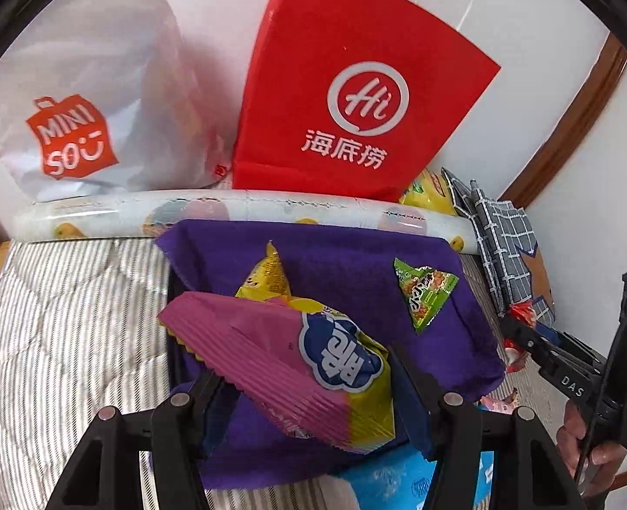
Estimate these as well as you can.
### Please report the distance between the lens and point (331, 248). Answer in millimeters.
286 millimeters

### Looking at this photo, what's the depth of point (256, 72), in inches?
7.6 inches

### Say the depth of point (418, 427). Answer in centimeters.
6.5 centimeters

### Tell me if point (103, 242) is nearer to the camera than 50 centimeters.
Yep

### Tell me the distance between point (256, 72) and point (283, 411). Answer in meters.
0.247 meters

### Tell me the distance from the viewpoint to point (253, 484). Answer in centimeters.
11.6 centimeters

